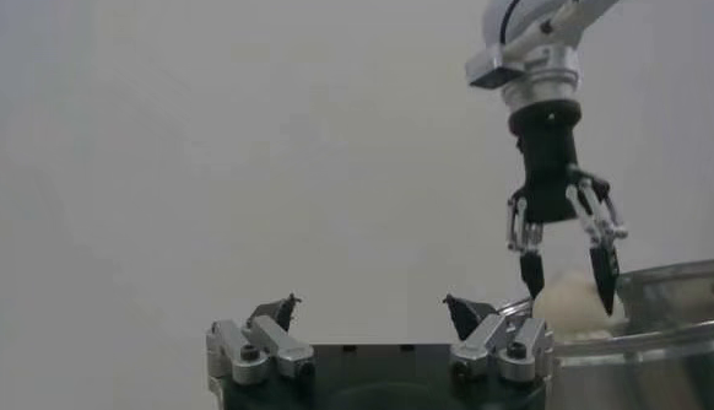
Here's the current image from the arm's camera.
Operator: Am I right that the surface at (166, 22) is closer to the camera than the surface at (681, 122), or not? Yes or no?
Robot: Yes.
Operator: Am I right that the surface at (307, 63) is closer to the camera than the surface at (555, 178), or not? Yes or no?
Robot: No.
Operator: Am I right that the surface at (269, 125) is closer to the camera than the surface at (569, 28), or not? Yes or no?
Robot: No.
